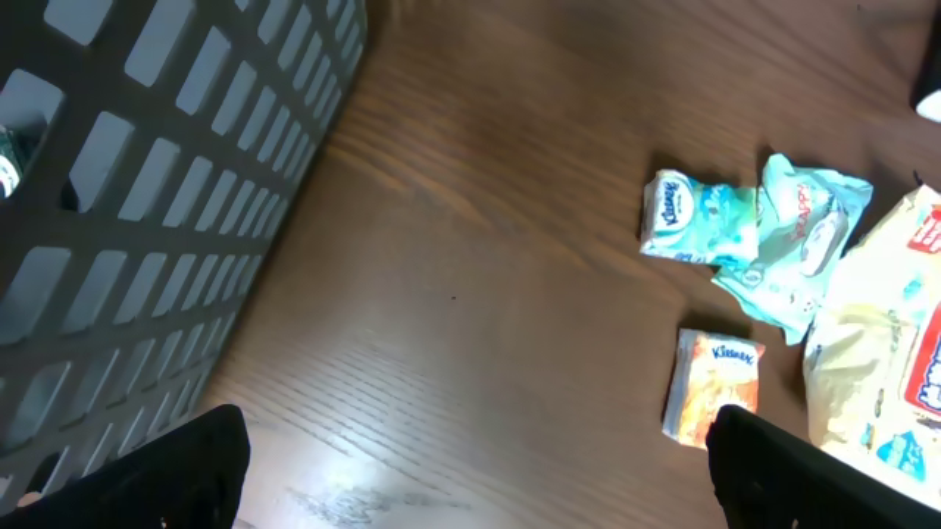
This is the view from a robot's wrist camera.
- Would you say the orange pack at (716, 385) is left or right of the gripper? Tell me briefly.
- The orange pack at (716, 385)? right.
- Sideways distance, fingertips to the teal packet at (802, 237)? Round it. Tell me briefly.
- Maybe 0.21m to the right.
- How far left/right must the TCP travel to sit in line with the small teal Kleenex pack at (690, 219)? Round it. Answer in a sentence.
- My estimate is 0.14m to the right.
- Suppose you drive the end effector forward by 0.09m. Would you still come up short of the small teal Kleenex pack at (690, 219)?
- Yep
- What's the approach-axis offset to the teal packet at (802, 237) from the fingertips? Round it. Tell me briefly.
- About 0.22m.
- how much further forward from the jaw tips to the orange pack at (716, 385)
Round it. Answer in a sentence.
- I'd say 0.17m.
